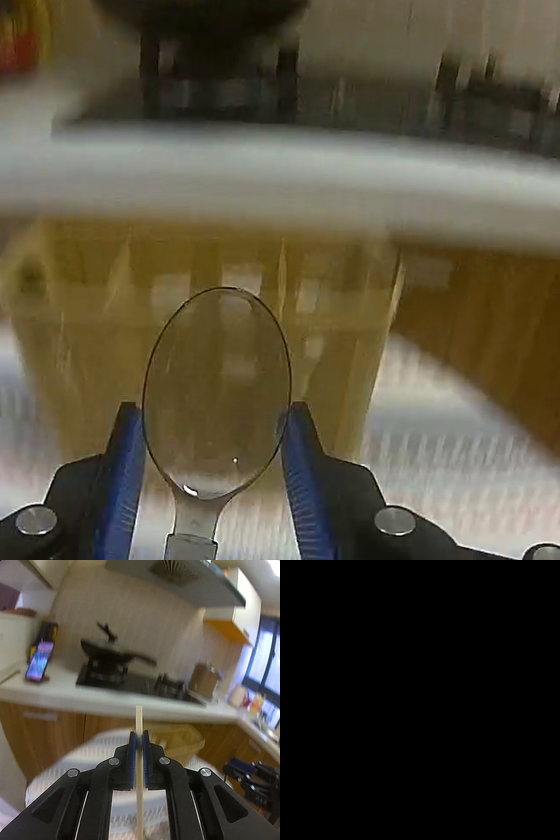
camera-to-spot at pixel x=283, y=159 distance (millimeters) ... 467
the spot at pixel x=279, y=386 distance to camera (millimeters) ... 137
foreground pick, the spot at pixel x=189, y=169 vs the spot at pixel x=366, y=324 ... spot at pixel x=366, y=324
